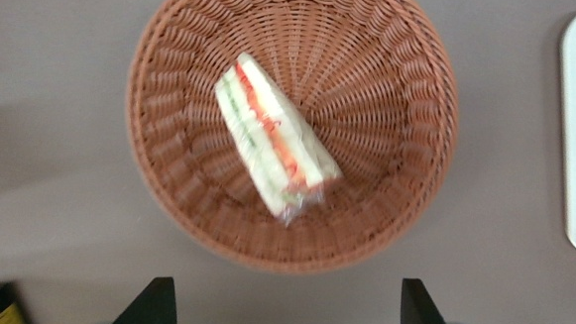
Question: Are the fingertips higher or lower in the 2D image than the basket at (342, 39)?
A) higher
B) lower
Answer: B)

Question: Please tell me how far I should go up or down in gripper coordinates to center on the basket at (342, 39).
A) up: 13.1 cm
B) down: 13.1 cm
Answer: A)

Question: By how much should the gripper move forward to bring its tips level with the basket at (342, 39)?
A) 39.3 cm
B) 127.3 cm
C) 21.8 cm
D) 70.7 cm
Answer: C)

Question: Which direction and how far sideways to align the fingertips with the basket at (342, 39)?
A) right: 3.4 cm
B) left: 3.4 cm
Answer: A)

